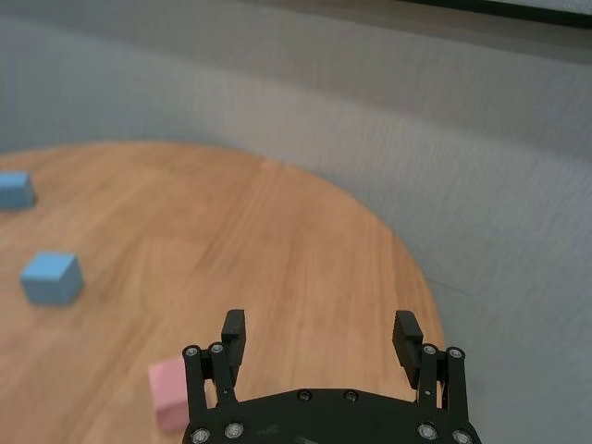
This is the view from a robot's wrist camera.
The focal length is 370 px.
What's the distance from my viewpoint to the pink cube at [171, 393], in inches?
The estimated depth of the pink cube at [171, 393] from the camera is 8.4 in.
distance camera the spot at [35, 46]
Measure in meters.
The spot at [35, 46] appears at a camera distance of 0.683 m.
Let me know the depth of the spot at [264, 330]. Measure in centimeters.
The range from the camera to the spot at [264, 330] is 29.8 cm.
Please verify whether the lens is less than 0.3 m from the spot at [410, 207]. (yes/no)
no
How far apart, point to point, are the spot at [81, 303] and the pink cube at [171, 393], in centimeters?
The spot at [81, 303] and the pink cube at [171, 393] sit about 13.7 cm from each other.
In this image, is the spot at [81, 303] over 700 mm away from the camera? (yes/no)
no
